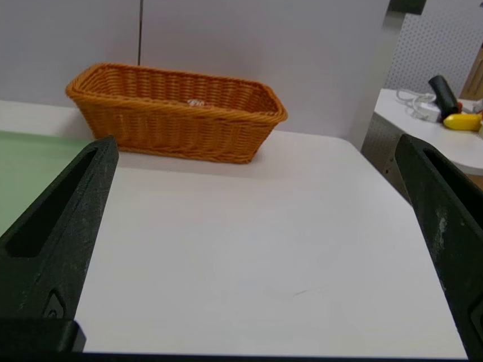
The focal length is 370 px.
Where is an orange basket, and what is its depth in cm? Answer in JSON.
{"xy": [176, 121], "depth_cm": 46.7}
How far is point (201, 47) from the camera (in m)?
0.610
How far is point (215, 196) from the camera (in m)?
0.433
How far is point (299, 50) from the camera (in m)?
0.620
